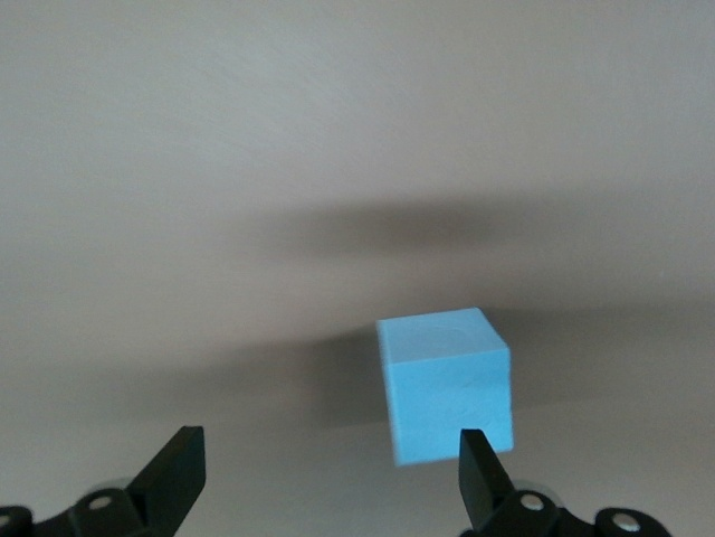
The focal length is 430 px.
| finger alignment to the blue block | right: 4.6 cm, then up: 2.4 cm |
